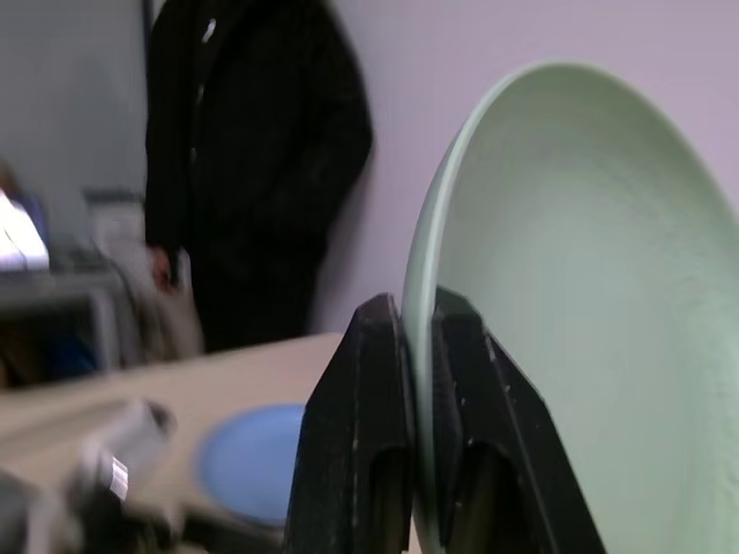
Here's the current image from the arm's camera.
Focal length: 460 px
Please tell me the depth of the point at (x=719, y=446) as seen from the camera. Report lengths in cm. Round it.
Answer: around 16 centimetres
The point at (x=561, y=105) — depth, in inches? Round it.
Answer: around 5 inches
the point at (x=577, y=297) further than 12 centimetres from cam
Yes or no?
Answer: yes
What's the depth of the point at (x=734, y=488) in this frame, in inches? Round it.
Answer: around 6 inches
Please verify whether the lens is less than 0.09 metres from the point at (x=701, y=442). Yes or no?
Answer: no
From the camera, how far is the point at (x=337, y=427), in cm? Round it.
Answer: around 6 centimetres
